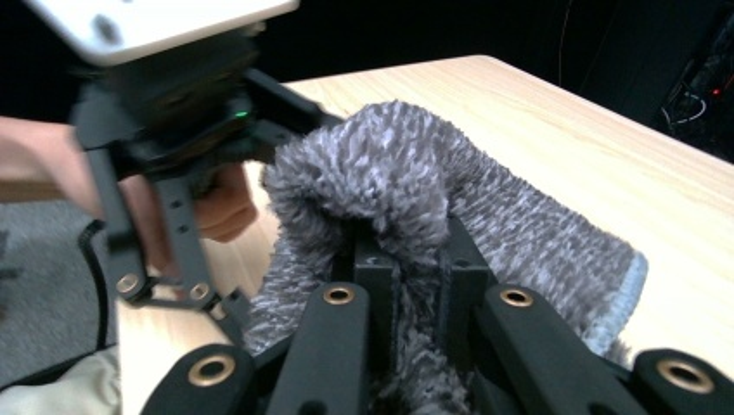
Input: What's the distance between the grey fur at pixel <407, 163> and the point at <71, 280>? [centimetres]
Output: 133cm.
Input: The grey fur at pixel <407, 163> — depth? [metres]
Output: 0.08m.
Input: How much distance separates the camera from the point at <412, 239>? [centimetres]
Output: 8cm.
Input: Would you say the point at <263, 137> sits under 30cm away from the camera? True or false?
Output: True.
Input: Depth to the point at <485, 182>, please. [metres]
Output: 0.11m.
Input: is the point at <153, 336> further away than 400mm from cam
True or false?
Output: False.
